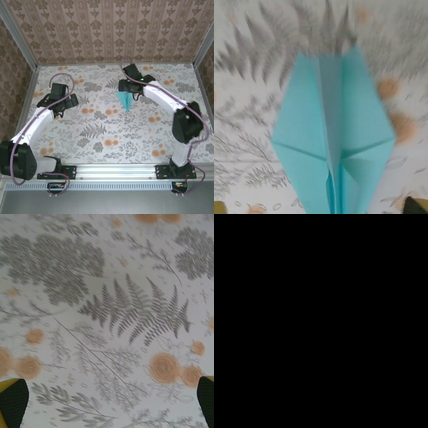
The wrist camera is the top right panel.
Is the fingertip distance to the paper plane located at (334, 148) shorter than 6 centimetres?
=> No.
